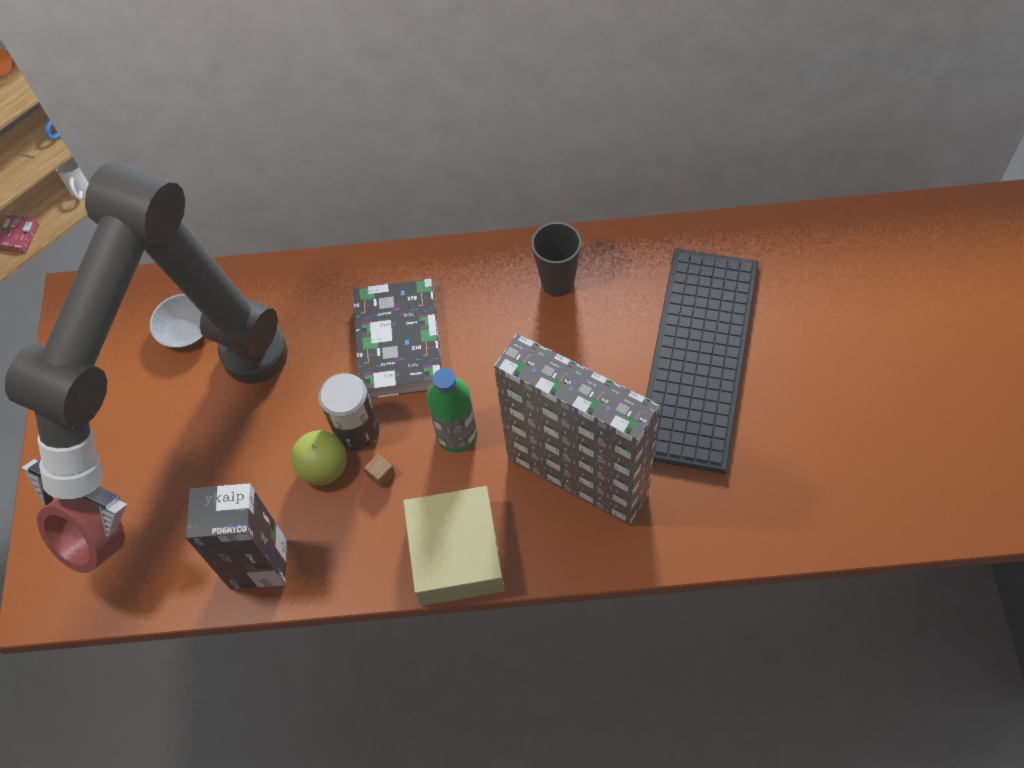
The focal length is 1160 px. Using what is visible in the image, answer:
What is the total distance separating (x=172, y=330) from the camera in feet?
5.858

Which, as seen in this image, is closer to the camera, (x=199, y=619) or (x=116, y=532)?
(x=116, y=532)

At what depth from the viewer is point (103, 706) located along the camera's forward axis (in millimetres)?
2472

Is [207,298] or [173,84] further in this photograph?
[173,84]

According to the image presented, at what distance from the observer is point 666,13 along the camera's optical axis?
1.853m

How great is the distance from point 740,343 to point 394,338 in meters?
0.511

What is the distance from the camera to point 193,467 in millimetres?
1678

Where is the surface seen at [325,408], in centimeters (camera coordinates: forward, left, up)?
(157.5, 25.3, -3.3)

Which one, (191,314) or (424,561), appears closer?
(424,561)

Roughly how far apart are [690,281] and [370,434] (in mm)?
535

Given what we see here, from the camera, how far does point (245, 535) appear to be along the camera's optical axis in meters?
1.415

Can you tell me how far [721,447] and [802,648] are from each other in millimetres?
995

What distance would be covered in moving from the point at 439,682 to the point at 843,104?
1.408m

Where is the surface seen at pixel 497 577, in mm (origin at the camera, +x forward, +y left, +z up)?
(1513, 19, -252)

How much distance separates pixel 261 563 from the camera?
4.938 feet

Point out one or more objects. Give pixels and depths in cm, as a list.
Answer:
- book (397, 337): 172.4 cm
- bottle (451, 412): 155.7 cm

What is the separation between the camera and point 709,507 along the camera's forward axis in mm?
1604

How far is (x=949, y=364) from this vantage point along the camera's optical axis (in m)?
1.686
